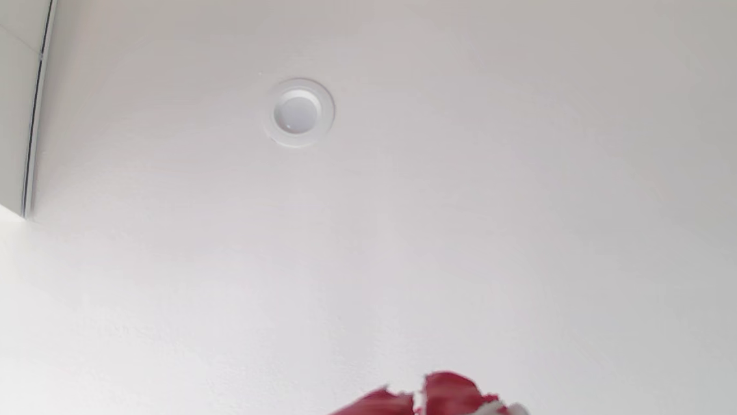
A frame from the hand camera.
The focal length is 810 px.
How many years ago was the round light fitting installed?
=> I can't tell from the photo when it was installed.
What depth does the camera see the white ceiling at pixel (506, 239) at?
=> 59.6 centimetres
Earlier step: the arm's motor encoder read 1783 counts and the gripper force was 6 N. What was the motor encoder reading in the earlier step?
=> 1783 counts
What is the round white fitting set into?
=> It is set into the pale ceiling.
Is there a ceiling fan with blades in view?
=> No, there is no ceiling fan in view.
